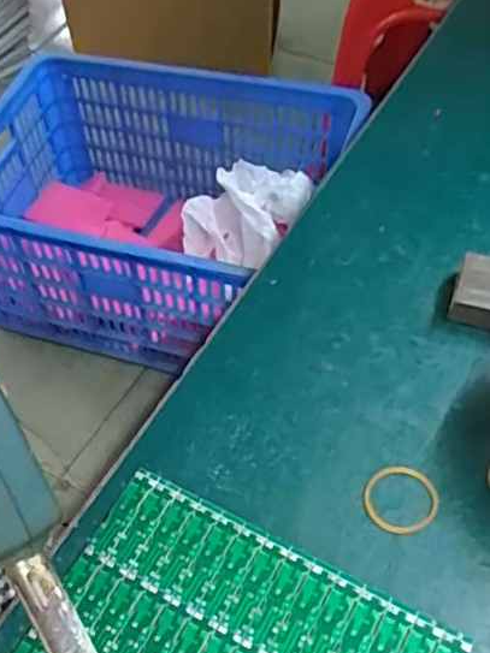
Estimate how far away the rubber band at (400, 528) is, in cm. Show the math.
Endpoints: (362, 500), (439, 500)
Real span ≈ 3.4 cm
Span in the image = 439 - 362 = 77 px
Focal length ≈ 700 px
Distance = focal length × real span / span in the image = 700 × 3.4 / 77 = 30.9 cm
